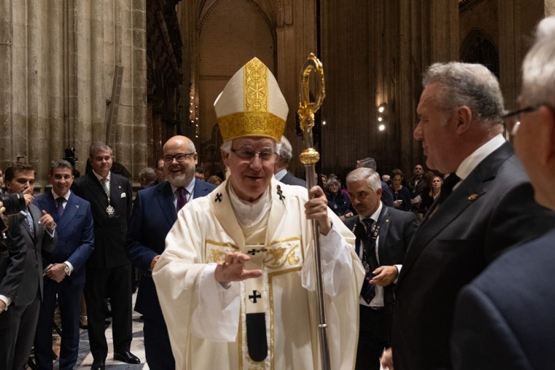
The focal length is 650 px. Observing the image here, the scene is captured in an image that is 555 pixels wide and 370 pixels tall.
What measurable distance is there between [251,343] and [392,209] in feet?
5.89

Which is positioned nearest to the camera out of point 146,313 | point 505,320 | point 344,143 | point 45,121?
point 505,320

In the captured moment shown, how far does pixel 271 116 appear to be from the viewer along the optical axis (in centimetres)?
310

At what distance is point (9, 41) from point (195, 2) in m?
35.8

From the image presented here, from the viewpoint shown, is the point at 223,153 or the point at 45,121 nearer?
the point at 223,153

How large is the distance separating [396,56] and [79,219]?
49.7 feet

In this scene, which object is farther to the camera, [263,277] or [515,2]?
[515,2]

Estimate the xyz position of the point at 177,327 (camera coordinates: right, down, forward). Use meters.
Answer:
(-0.43, 0.61, 2.81)

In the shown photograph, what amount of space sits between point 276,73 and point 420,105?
4131 centimetres

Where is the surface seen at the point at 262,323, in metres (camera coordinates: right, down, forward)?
(-0.07, 0.61, 2.86)

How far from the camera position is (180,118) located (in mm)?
27414

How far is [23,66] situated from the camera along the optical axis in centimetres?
816

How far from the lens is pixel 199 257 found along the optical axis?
9.64 feet

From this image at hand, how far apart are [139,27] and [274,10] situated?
36160mm

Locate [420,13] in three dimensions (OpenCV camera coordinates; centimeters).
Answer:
(385, -461, 1734)

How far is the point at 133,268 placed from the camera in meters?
8.85

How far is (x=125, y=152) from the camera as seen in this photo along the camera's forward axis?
9777 millimetres

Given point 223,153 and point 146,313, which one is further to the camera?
point 146,313

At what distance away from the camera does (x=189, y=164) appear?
4508 millimetres

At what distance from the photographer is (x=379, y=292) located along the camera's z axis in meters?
4.15

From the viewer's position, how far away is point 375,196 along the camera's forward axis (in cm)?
431

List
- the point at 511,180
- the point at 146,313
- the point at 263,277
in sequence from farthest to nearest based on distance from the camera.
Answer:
the point at 146,313, the point at 263,277, the point at 511,180

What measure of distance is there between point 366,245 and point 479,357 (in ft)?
11.0
